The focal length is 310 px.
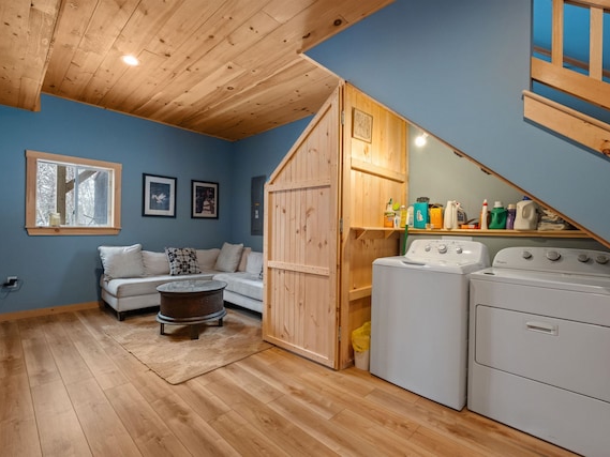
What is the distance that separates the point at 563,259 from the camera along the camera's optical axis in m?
1.97

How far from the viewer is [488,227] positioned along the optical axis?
246 cm

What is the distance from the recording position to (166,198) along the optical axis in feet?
15.6

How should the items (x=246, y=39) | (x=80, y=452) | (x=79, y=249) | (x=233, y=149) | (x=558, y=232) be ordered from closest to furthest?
(x=80, y=452)
(x=558, y=232)
(x=246, y=39)
(x=79, y=249)
(x=233, y=149)

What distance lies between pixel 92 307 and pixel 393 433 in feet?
13.3

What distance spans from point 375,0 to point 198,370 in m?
2.96

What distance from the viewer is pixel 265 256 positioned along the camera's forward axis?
306 centimetres

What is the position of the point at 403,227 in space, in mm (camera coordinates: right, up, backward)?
(937, 10, -2926)

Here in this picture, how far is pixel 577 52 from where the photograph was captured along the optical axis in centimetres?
195

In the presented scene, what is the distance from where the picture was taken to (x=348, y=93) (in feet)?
8.03

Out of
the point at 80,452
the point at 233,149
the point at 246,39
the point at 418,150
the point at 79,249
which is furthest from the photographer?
the point at 233,149

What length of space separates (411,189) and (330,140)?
3.63 feet

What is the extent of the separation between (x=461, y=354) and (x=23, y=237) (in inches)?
184

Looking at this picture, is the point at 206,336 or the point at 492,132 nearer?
the point at 492,132

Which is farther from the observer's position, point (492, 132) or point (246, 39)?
point (246, 39)

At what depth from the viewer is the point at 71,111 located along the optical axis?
388 cm

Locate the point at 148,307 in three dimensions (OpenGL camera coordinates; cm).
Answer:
(-203, -103, -396)

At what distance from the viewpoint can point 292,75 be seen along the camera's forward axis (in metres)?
3.14

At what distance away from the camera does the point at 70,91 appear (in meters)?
3.64

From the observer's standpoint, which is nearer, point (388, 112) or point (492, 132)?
point (492, 132)

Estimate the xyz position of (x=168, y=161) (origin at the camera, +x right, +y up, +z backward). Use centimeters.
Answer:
(-213, 105, -477)

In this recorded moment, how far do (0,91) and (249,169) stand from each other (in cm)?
305

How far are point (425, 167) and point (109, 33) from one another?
2.97 metres
